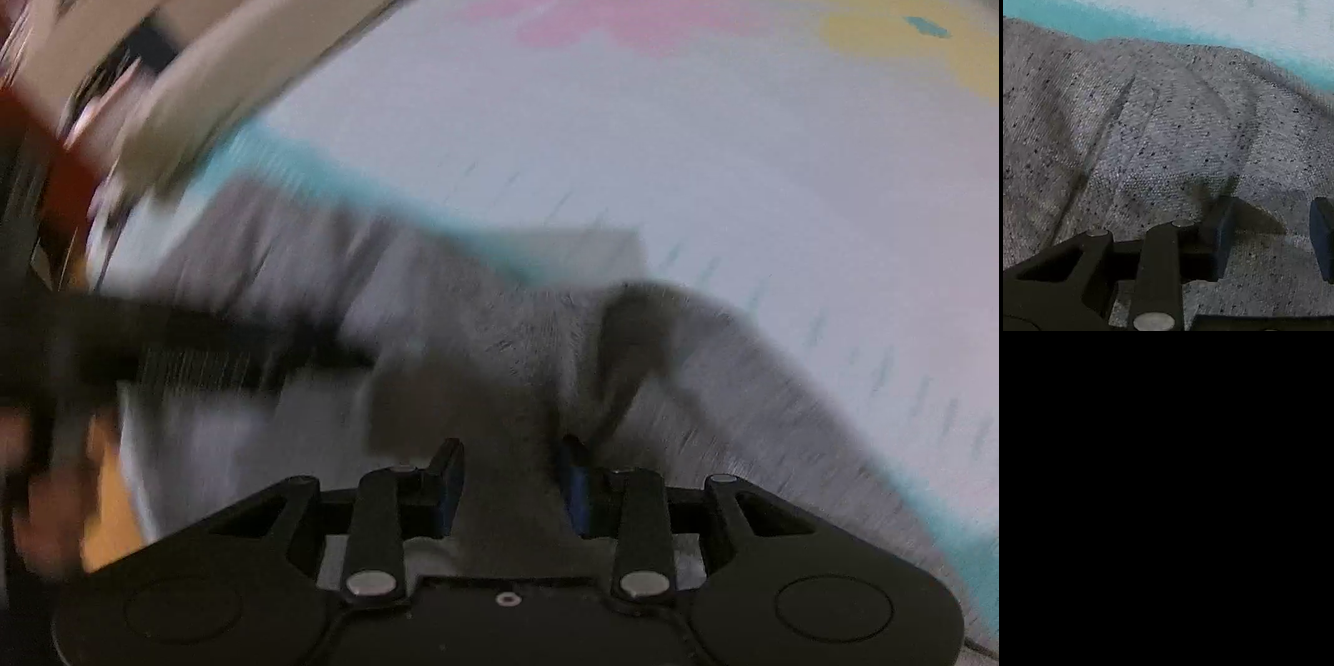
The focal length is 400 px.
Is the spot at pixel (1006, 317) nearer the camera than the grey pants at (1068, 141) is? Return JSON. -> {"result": true}
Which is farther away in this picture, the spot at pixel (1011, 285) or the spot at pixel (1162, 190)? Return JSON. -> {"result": "spot at pixel (1162, 190)"}
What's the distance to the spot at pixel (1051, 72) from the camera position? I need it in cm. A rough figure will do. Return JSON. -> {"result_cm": 17}
